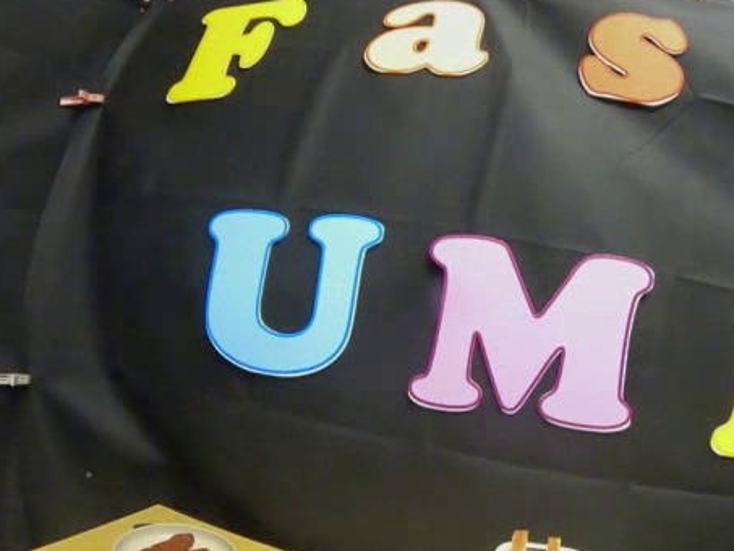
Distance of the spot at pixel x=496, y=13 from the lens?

Around 874 mm.

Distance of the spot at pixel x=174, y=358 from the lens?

Around 956 mm.

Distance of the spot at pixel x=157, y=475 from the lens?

Around 962 mm.

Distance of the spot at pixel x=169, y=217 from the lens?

Around 1019 mm.

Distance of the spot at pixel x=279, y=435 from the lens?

Around 845 mm.

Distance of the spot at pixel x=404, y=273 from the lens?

Around 820 mm.

